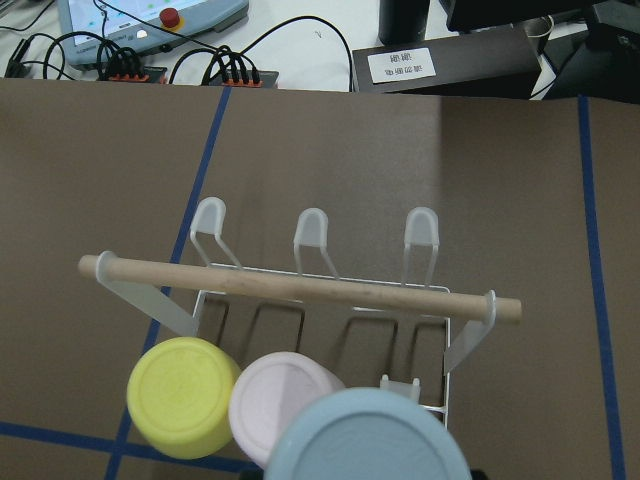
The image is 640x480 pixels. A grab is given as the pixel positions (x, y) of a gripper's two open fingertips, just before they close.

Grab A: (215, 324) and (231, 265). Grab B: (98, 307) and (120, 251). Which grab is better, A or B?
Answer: A

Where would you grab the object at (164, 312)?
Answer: [[281, 331], [300, 273]]

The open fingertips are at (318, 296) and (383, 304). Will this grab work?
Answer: No

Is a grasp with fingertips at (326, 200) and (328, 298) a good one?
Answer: No

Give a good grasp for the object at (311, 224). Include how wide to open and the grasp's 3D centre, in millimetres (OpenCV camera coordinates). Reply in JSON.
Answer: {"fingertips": [[286, 243], [347, 250]], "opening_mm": 42, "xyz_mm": [-3, 6, 313]}

